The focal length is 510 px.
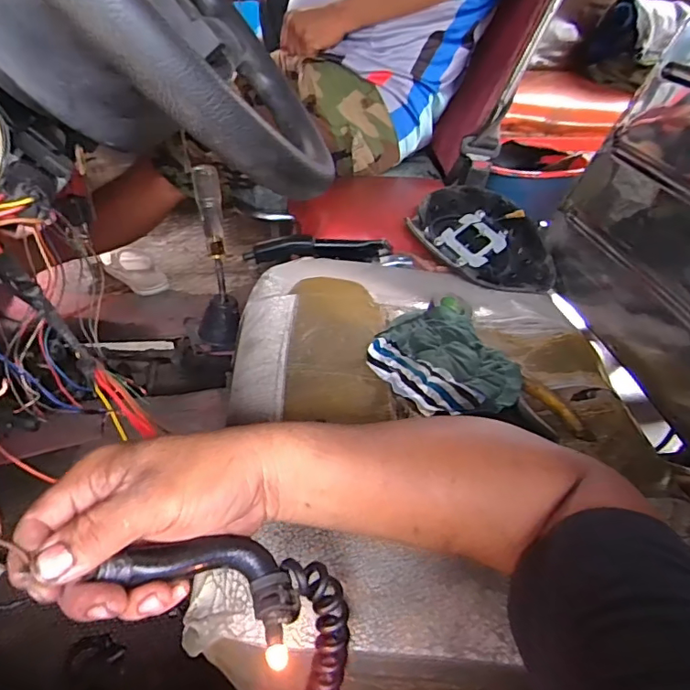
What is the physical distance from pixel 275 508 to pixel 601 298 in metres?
0.574

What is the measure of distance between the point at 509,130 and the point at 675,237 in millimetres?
680

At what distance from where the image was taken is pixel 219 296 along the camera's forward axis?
930 millimetres

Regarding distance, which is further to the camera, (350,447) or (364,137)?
(364,137)

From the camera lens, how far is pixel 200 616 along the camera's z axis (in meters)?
0.368

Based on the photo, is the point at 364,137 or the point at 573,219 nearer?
the point at 573,219

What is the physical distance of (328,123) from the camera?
858 millimetres

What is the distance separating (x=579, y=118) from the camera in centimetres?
109.1

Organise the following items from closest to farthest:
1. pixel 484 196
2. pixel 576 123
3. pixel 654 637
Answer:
pixel 654 637 < pixel 484 196 < pixel 576 123

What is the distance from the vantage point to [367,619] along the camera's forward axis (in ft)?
1.149

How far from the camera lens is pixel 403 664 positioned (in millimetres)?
344

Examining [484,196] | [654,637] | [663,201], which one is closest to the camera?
[654,637]

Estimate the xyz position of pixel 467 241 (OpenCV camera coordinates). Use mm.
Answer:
(182, -155, 759)

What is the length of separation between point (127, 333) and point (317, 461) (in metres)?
0.899

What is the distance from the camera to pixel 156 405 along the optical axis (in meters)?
0.971

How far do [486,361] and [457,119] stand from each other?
630 millimetres

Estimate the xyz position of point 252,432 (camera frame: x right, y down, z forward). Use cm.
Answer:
(-5.6, 5.3, 30.9)

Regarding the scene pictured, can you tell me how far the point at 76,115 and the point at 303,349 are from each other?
30.6 cm

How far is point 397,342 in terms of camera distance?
0.547m

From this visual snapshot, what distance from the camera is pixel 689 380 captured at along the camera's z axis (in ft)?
1.998

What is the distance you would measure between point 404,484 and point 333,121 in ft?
2.337

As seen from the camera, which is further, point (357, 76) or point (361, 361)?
point (357, 76)

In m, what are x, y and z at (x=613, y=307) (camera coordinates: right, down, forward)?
(0.357, -0.049, 0.677)
